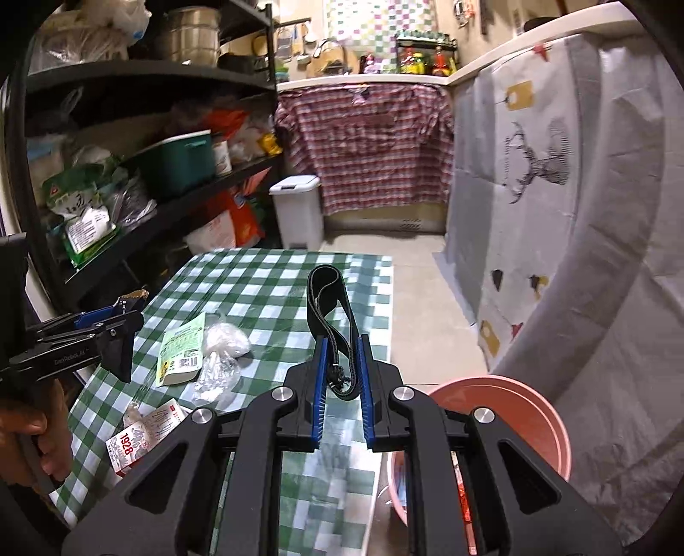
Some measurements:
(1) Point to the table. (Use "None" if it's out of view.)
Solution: (274, 282)
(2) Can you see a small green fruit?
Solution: no
